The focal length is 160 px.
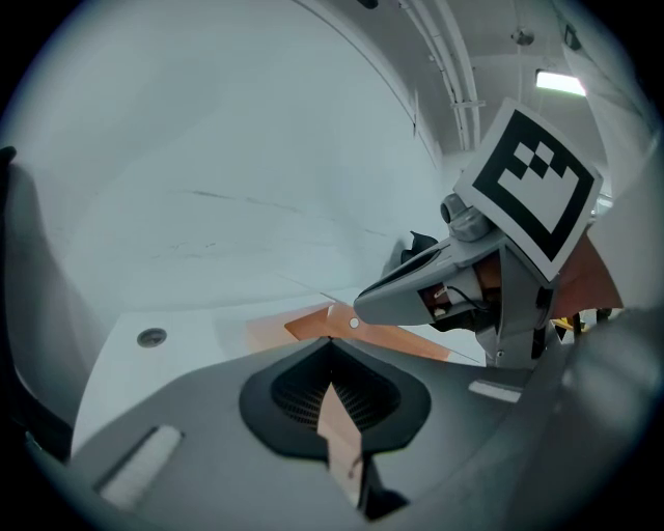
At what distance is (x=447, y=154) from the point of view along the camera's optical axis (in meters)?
1.832

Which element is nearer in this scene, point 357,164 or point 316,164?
point 316,164

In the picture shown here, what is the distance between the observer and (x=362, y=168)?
69.3 centimetres

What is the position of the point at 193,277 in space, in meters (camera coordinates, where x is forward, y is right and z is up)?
(0.330, -0.360, -0.041)

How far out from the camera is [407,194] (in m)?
1.089

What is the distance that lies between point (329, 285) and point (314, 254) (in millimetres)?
172

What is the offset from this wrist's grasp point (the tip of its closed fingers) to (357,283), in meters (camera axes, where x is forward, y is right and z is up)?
(0.732, 0.135, -0.066)

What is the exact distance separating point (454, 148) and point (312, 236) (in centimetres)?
286.8

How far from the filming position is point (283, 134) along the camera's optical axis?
40.8 cm

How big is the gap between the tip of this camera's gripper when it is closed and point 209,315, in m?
0.400

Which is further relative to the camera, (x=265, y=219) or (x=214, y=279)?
(x=265, y=219)

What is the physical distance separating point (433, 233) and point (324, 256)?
1889mm

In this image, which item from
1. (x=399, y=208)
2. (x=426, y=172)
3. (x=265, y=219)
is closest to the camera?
(x=265, y=219)

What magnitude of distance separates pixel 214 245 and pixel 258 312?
0.223 metres

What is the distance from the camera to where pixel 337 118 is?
20.76 inches

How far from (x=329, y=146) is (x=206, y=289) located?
65.3cm

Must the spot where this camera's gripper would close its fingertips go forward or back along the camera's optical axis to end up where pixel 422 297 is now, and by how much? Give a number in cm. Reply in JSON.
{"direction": "back", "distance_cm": 2.7}

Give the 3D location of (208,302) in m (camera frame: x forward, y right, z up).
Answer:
(0.366, -0.346, -0.114)

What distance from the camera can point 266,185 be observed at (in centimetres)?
41.9

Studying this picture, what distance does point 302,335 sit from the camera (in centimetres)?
34.9

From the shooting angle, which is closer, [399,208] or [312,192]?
[312,192]

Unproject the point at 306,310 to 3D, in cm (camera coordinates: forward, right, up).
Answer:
(36.7, -6.0, -11.9)

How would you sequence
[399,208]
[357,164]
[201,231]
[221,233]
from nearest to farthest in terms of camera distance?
[201,231], [221,233], [357,164], [399,208]

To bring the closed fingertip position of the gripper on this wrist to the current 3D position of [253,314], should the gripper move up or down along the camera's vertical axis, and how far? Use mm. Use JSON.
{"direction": "down", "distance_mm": 94}

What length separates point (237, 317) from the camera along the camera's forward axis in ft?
1.184

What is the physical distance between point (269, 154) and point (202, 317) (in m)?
0.492

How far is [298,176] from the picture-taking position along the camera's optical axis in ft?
1.587
